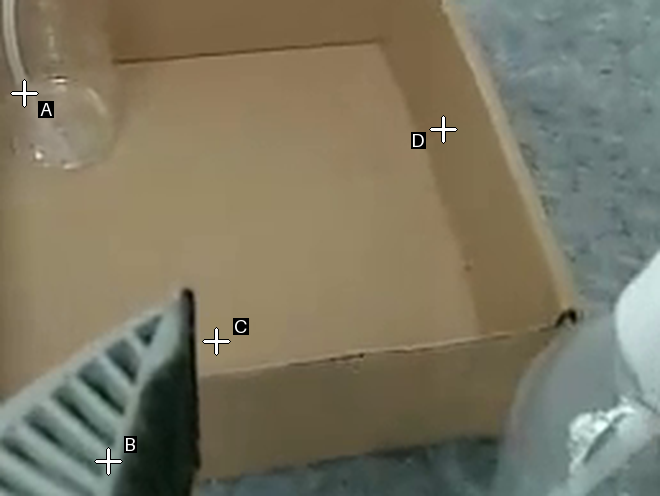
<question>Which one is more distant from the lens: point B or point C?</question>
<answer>point C</answer>
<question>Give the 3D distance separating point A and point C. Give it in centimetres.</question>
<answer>roughly 11.0cm</answer>
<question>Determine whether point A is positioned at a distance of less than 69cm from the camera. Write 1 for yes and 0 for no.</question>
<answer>1</answer>
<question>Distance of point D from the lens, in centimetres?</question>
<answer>roughly 40.1cm</answer>
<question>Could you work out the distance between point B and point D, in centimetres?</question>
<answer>roughly 31.3cm</answer>
